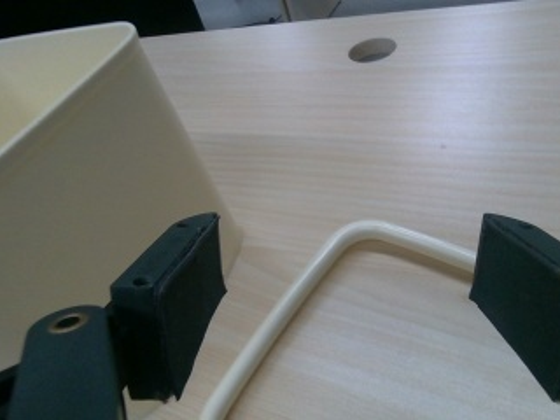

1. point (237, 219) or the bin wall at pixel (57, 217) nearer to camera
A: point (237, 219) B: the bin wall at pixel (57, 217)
B: the bin wall at pixel (57, 217)
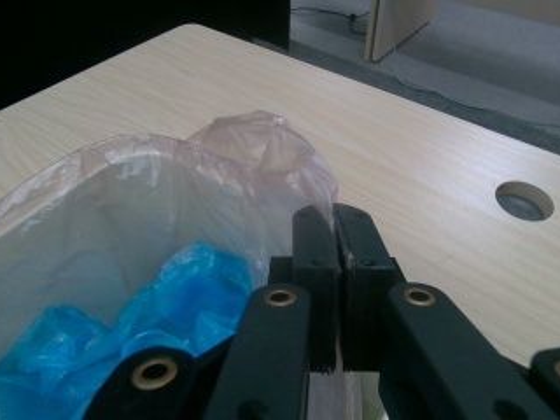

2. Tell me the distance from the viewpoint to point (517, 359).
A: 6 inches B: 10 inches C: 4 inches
B: 10 inches
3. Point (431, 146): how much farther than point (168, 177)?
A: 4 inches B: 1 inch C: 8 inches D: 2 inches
C: 8 inches
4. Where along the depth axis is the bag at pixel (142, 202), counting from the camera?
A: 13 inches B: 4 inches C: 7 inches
C: 7 inches
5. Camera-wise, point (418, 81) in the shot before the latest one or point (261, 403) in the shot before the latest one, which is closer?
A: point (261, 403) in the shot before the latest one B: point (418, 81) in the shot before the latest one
A: point (261, 403) in the shot before the latest one
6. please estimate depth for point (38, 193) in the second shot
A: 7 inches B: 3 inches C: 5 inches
A: 7 inches
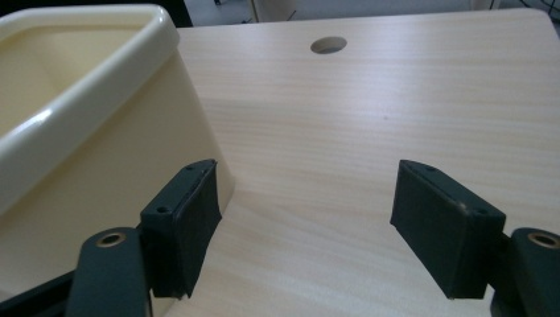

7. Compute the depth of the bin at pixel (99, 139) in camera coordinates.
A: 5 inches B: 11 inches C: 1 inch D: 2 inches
A: 5 inches
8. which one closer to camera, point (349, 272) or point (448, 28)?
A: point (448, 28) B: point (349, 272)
B: point (349, 272)
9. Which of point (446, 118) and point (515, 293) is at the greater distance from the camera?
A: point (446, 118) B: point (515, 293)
A: point (446, 118)
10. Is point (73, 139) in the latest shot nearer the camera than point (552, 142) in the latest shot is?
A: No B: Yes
B: Yes
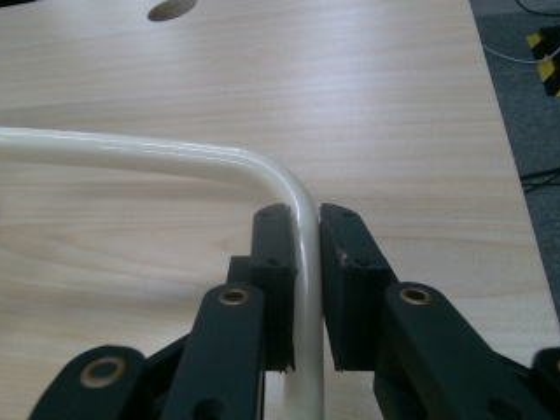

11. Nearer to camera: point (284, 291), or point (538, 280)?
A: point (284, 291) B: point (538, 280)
A: point (284, 291)
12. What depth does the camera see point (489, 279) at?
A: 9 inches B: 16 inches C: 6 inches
C: 6 inches
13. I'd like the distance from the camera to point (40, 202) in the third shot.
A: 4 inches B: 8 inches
A: 4 inches
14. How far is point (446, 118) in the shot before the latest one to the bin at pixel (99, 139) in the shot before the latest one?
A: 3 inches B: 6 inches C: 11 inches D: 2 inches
C: 11 inches
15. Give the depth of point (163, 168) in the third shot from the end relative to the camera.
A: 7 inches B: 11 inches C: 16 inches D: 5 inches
A: 7 inches
